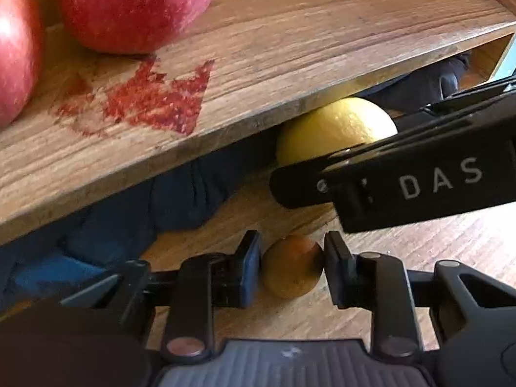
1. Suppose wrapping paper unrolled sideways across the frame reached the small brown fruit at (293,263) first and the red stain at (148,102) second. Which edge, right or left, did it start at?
Right.
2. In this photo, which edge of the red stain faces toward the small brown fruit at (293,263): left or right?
Right.
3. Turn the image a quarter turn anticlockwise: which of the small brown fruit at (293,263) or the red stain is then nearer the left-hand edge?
The red stain.
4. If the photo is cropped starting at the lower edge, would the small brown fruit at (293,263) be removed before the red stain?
Yes.
